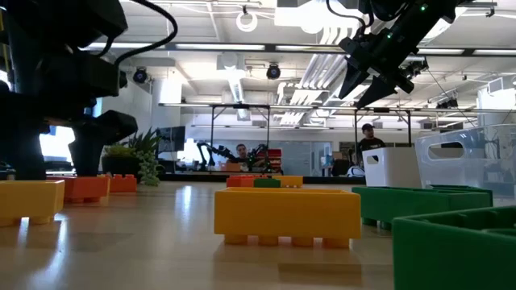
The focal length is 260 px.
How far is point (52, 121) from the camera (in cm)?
28.2
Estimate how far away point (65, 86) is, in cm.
26.6
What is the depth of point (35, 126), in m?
0.245
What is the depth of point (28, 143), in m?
0.241
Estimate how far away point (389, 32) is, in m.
0.464
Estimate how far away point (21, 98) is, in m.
0.242
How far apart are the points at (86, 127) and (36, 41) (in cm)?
10.1
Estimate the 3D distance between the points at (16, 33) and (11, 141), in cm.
12.4
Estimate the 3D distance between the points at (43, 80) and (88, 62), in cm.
5.0
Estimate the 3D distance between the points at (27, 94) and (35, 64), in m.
0.035
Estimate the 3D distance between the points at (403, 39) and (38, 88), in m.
0.510
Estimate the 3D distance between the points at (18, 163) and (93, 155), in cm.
6.6
